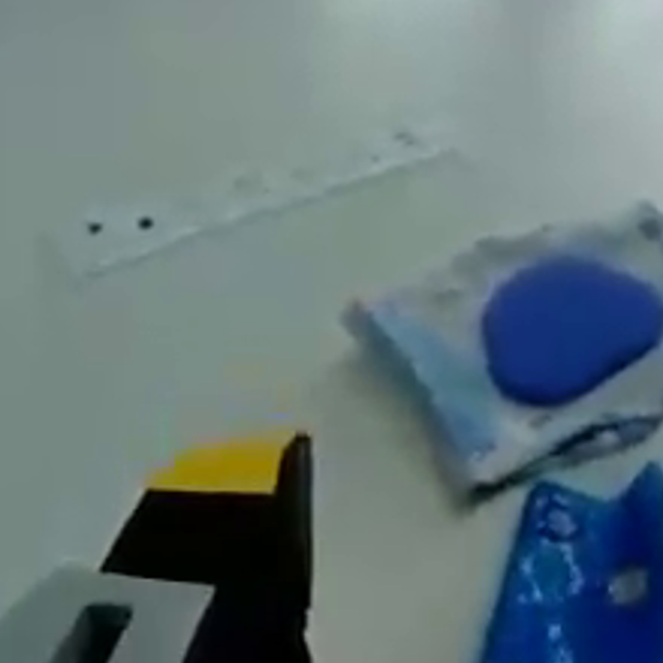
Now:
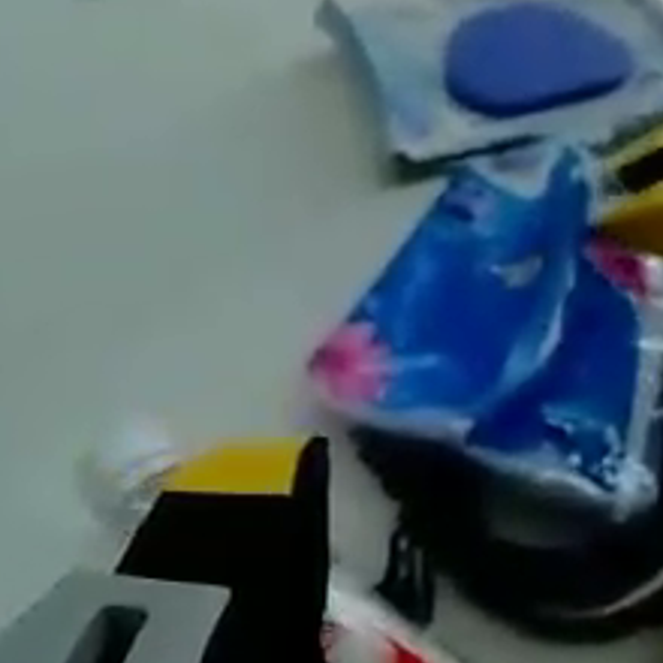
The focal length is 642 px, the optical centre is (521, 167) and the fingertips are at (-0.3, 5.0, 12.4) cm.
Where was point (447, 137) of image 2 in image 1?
[513, 447]
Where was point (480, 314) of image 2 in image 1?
[599, 639]
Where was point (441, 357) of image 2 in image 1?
out of view
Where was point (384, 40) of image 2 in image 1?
[418, 336]
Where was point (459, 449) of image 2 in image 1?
out of view
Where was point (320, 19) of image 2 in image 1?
[348, 322]
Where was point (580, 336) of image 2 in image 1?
out of view
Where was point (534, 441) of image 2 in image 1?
out of view
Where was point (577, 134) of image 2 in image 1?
[631, 409]
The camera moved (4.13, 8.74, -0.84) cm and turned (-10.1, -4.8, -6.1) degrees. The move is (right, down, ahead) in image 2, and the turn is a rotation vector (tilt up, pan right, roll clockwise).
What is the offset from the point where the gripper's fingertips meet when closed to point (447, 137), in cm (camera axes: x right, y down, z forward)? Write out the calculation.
Match in image 1: (513, 447)
Lens distortion: too large to triangulate
Depth ≈ 28.6 cm
Right of the camera = (x - centre x) · depth / focal length = (447 - 521) · 28.6 / 642 = -3.3 cm
Down from the camera = (y - centre y) · depth / focal length = (137 - 167) · 28.6 / 642 = -1.3 cm
From the fingertips = (right, down, depth) - fingertips = (-3.3, -1.3, 28.6) - (-0.3, 5.0, 12.4) = (-3.0, -6.3, 16.2) cm
Between the fingers? no
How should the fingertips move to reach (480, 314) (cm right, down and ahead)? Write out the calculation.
Match in image 1: (599, 639)
Lens distortion: too large to triangulate
Depth ≈ 21.8 cm
Right of the camera = (x - centre x) · depth / focal length = (480 - 521) · 21.8 / 642 = -1.4 cm
Down from the camera = (y - centre y) · depth / focal length = (314 - 167) · 21.8 / 642 = 5.0 cm
From the fingertips = (right, down, depth) - fingertips = (-1.4, 5.0, 21.8) - (-0.3, 5.0, 12.4) = (-1.1, 0.0, 9.4) cm
Between the fingers? no
